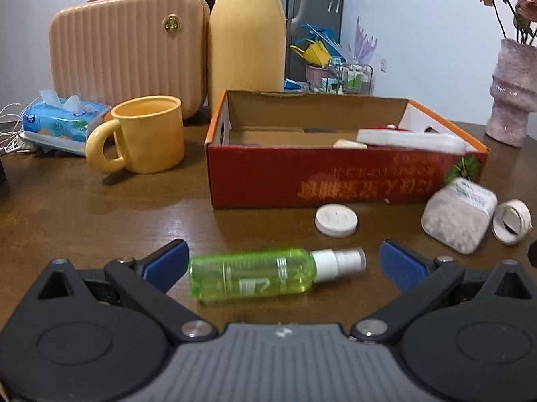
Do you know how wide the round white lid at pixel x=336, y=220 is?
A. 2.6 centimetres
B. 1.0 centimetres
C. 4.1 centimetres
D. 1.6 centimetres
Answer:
C
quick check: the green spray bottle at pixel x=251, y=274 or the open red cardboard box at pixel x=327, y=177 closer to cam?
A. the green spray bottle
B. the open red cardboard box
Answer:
A
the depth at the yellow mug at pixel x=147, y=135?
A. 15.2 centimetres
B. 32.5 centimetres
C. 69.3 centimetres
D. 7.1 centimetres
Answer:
B
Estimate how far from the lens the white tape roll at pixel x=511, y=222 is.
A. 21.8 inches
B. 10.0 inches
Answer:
B
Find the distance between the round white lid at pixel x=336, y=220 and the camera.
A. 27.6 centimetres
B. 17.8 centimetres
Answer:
A
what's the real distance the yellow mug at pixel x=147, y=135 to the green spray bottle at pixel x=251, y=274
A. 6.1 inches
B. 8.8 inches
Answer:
B
